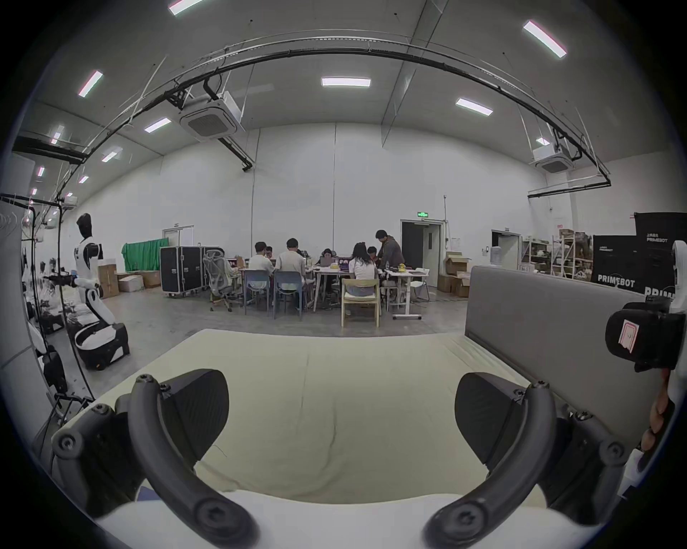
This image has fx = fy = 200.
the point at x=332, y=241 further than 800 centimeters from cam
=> no
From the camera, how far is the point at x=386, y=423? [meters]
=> 0.573
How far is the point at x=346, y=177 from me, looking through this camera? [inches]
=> 227.0
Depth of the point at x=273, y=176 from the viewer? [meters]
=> 5.660
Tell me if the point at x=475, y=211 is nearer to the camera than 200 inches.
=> no
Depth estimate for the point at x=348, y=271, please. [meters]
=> 3.264
